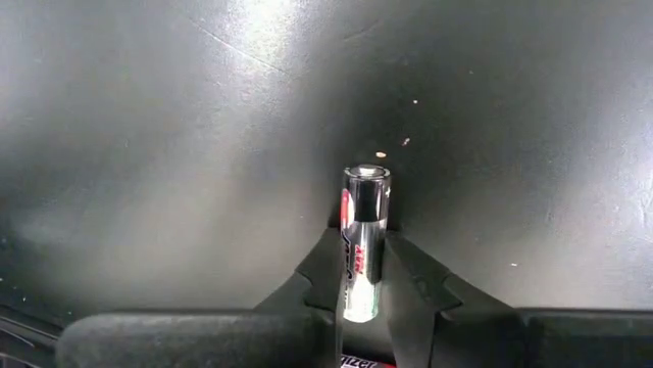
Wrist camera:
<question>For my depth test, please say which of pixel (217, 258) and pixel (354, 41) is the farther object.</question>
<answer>Between pixel (217, 258) and pixel (354, 41), the one lying at greater depth is pixel (217, 258).</answer>
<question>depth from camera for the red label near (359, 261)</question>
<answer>The camera's distance to the red label near (359, 261) comes out to 0.100 m.</answer>
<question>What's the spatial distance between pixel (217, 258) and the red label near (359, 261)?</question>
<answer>Between pixel (217, 258) and the red label near (359, 261), the distance is 0.051 m.</answer>
